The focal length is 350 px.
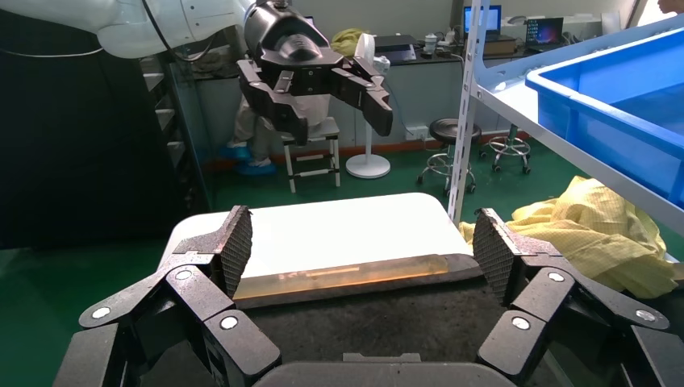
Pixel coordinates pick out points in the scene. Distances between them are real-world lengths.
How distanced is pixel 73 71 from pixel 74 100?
5.18 inches

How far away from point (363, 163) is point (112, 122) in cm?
153.2

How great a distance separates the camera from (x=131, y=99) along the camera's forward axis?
62.61 inches

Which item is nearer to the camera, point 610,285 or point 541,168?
point 610,285

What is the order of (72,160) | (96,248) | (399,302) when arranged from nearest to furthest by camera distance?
(399,302) < (72,160) < (96,248)

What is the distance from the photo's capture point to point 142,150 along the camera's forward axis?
173.1cm

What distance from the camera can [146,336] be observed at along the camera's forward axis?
0.304 feet

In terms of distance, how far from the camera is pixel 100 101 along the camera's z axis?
5.150 ft

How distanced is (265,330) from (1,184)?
2009 millimetres

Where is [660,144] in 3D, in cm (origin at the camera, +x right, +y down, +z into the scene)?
(25.3, -4.2, 27.9)

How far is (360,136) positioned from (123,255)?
174.5cm

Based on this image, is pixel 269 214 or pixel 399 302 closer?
pixel 399 302

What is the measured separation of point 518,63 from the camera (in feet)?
2.077

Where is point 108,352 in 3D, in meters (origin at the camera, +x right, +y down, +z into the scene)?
(-0.051, 0.033, 0.075)

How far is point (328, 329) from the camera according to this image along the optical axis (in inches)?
19.51

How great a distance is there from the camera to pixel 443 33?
2.897 meters

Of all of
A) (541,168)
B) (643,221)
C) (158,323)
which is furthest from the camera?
(541,168)

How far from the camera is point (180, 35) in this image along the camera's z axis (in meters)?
0.525

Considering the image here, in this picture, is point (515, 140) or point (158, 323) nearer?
point (158, 323)

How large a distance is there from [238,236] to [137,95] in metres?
1.773

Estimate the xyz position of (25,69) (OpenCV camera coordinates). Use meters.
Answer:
(-1.337, -0.535, 1.463)

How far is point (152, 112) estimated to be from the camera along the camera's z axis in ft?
5.374

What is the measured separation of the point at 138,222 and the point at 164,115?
0.620 metres
